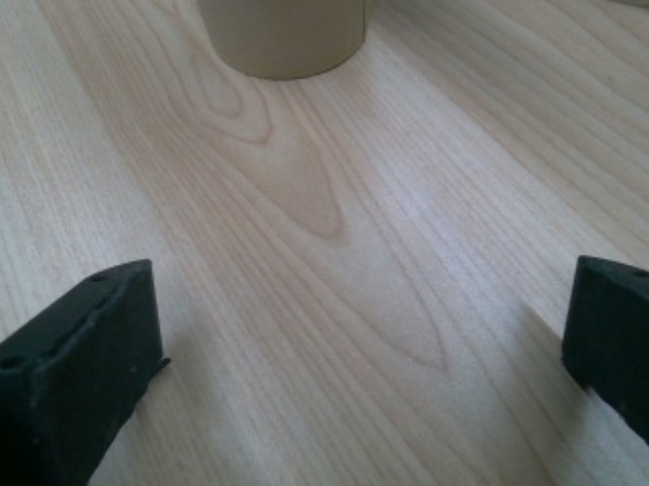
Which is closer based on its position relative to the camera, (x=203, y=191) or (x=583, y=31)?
(x=203, y=191)

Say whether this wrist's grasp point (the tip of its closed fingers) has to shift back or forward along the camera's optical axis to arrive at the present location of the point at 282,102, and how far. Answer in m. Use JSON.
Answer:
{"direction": "forward", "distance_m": 0.019}

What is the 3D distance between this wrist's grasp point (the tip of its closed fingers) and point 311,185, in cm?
2.6

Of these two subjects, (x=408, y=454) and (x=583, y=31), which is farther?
(x=583, y=31)

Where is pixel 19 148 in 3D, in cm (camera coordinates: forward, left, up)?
(12.3, 8.6, 2.7)

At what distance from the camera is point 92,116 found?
129 mm

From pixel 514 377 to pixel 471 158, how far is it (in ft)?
0.19

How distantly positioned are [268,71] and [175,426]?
100mm

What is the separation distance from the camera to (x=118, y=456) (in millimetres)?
87

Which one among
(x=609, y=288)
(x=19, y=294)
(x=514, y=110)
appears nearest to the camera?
(x=609, y=288)

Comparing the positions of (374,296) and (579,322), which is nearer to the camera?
(579,322)

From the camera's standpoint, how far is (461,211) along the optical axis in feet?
0.38

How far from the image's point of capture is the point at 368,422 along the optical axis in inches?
3.56

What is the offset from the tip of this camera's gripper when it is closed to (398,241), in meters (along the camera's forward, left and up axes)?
(-0.003, -0.010, 0.007)

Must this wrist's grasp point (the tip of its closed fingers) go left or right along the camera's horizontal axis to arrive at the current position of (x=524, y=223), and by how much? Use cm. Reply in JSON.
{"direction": "right", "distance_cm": 4.2}

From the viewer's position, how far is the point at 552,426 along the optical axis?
3.54 inches

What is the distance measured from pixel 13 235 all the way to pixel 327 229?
0.260ft

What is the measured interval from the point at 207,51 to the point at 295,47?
0.03m

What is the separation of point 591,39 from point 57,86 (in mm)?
172

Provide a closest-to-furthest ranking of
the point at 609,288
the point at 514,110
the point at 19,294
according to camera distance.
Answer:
the point at 609,288
the point at 19,294
the point at 514,110

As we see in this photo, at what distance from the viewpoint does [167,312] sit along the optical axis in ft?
0.33

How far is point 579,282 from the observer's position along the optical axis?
0.08m

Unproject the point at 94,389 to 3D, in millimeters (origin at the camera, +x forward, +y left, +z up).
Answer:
(60, 32, -20)

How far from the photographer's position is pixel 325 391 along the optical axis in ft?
0.30

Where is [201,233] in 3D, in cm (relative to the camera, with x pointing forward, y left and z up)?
(11.1, 3.1, 0.2)

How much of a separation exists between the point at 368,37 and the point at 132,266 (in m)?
0.11

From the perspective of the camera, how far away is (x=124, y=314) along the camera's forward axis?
69 mm
